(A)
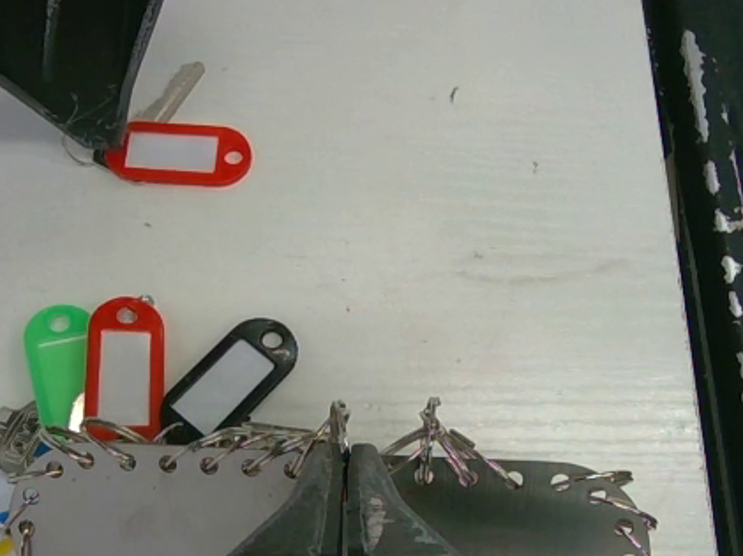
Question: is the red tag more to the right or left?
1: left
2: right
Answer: 1: left

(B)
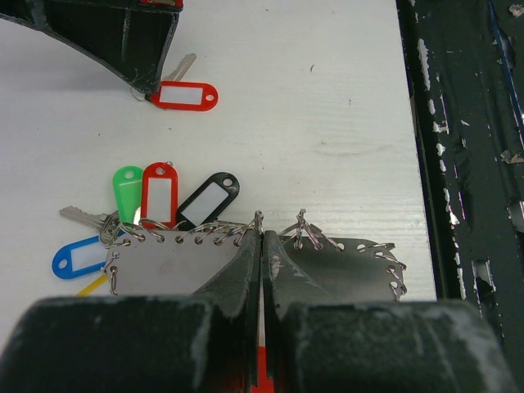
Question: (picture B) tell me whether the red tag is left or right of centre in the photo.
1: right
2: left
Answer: 2: left

